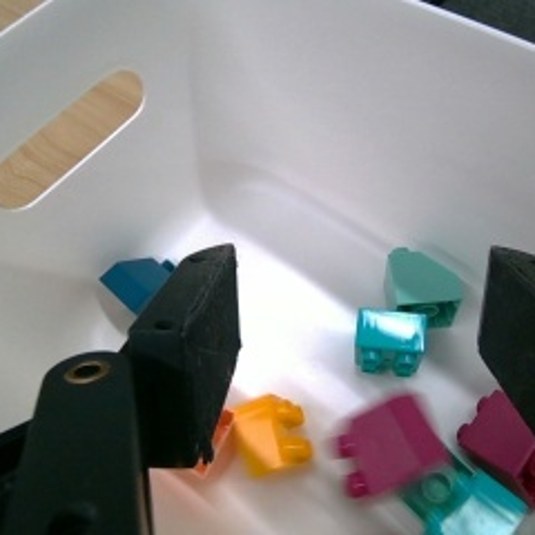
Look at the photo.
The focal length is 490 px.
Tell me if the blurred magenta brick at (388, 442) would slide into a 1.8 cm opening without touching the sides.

no

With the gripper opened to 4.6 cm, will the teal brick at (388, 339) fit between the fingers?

yes

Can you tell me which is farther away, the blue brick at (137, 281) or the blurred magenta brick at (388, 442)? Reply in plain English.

The farther one is the blue brick.

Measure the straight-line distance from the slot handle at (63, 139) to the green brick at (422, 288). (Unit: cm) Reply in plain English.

approx 28.9 cm

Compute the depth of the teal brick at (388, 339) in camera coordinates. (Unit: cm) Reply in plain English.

The teal brick at (388, 339) sits about 22.0 cm away.

